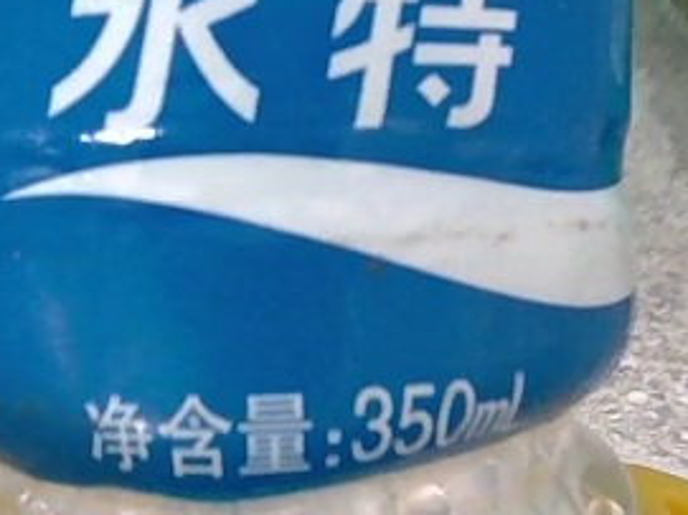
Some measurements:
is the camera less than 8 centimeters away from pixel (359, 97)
yep

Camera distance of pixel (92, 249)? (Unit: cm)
5.4

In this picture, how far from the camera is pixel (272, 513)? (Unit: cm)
5.8

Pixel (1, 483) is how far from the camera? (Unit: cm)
6.3

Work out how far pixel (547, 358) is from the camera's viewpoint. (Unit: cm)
6.2

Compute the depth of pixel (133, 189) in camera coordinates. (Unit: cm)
5.3

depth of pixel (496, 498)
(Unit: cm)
6.4

